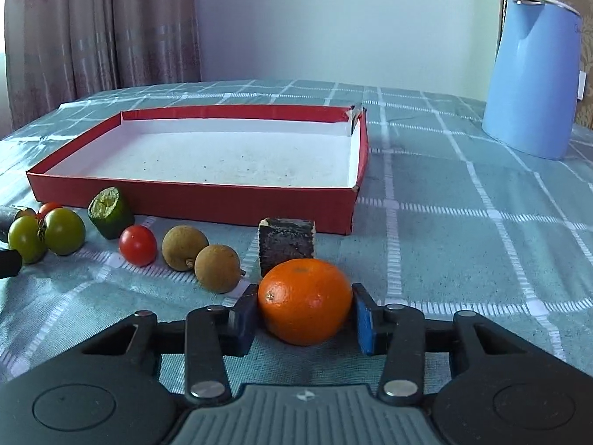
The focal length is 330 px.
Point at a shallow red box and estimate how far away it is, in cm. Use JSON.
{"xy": [236, 163], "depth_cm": 31.3}
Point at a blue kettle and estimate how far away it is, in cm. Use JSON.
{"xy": [531, 100], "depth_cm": 35.1}
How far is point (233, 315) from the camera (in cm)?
9.8
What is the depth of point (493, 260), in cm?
19.5
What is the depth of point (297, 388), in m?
0.058
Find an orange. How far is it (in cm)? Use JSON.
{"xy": [304, 298], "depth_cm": 11.5}
